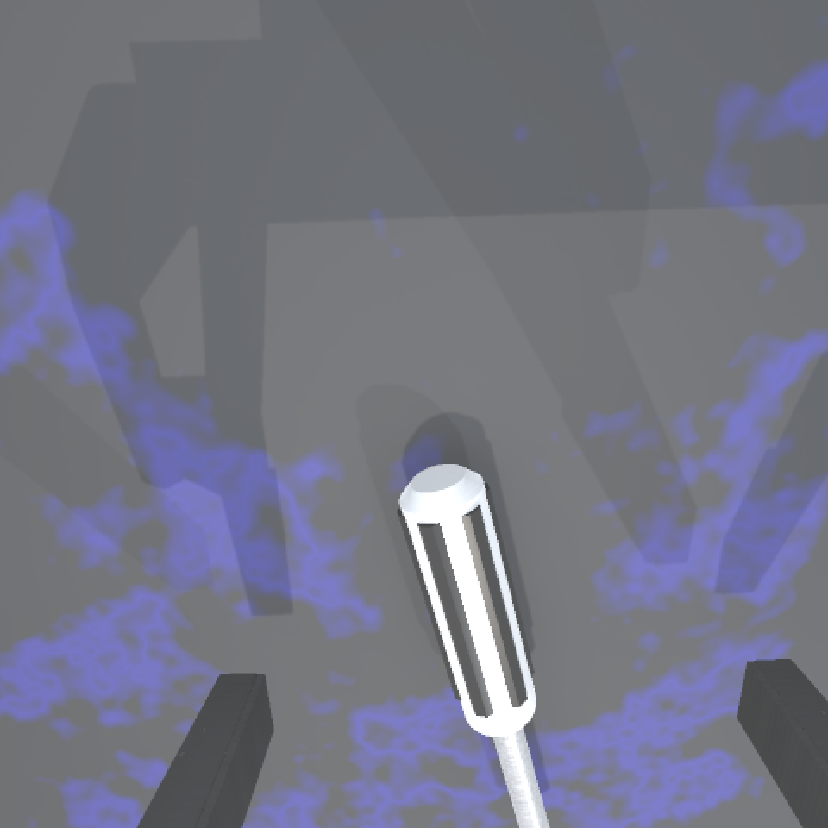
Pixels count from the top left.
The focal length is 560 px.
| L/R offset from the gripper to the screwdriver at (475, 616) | 0.6 cm to the left |
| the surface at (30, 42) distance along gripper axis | 1.7 cm |
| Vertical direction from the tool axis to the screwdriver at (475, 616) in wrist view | up |
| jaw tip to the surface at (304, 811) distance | 8.4 cm |
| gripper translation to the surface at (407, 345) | 2.0 cm to the left; 6.9 cm up; 1.9 cm forward |
